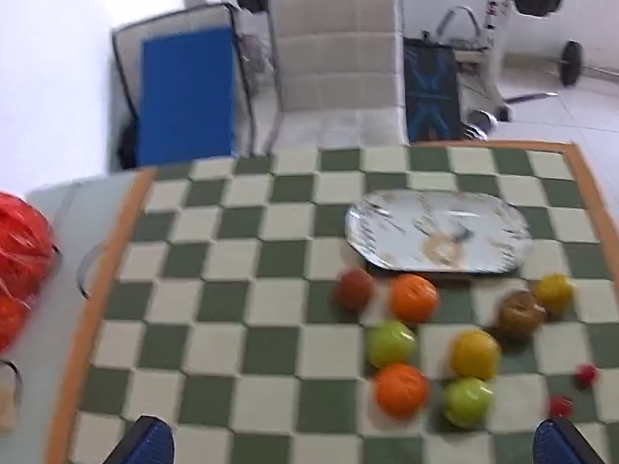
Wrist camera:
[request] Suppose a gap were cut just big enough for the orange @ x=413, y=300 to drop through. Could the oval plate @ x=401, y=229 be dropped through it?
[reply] No.
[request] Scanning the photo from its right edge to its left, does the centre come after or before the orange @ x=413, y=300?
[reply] After.
